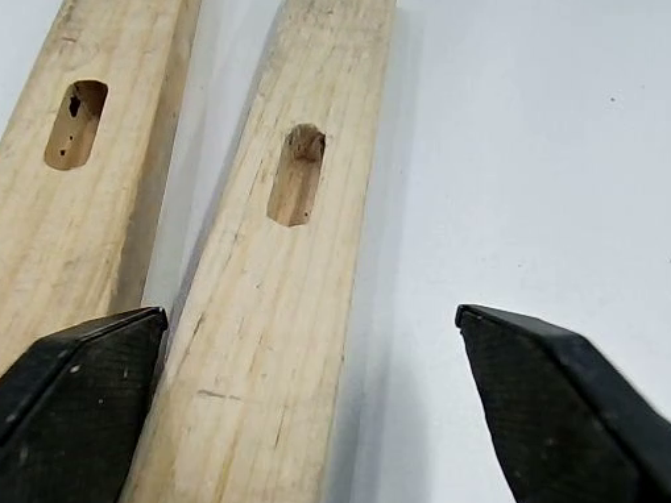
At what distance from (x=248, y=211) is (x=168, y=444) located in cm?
5.8

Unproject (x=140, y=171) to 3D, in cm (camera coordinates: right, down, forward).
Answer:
(-5.2, -2.1, 10.7)

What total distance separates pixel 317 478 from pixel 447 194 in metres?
0.101

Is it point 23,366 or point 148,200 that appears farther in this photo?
point 148,200

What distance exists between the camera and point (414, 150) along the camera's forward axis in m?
0.149

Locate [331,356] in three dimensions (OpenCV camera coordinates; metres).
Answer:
(-0.001, 0.024, 0.088)

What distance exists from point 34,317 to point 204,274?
0.125 ft

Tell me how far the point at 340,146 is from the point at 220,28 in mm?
88

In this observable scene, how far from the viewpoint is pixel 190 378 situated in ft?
0.268

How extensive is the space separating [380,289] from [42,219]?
9.1cm

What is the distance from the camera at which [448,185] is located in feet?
0.470

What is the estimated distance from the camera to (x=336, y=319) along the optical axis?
93mm

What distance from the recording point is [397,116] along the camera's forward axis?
0.155 m

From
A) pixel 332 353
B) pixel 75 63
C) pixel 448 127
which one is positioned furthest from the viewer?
pixel 448 127

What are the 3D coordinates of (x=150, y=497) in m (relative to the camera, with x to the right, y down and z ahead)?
(-0.035, 0.046, 0.070)

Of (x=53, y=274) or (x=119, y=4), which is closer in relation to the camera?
(x=53, y=274)

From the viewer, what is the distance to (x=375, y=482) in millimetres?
95

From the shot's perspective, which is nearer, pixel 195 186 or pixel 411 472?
pixel 411 472

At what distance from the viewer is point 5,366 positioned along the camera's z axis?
0.258ft

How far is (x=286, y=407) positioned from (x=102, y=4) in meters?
0.139

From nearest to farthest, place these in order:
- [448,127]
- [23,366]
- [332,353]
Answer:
[23,366], [332,353], [448,127]

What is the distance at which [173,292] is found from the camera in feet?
0.363

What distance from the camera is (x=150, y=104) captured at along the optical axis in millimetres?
117
